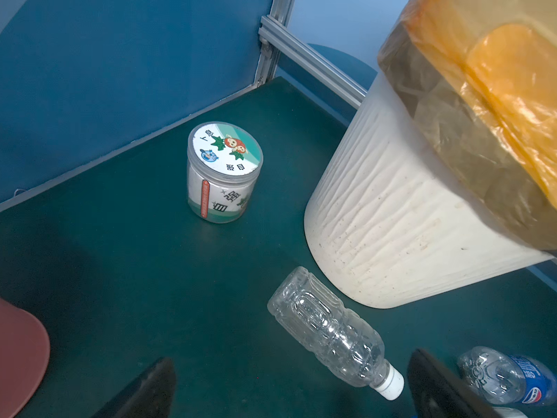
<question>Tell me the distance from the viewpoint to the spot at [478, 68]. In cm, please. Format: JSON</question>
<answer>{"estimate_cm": 13.3}</answer>
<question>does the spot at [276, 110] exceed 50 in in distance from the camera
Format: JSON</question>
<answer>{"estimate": false}</answer>
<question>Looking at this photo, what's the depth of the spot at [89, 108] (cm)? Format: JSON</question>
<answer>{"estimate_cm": 29.4}</answer>
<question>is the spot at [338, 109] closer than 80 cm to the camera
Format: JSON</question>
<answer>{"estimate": true}</answer>
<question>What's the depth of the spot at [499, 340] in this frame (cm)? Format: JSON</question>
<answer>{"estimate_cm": 35.7}</answer>
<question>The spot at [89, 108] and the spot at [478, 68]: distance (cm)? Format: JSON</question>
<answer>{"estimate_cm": 37.4}</answer>
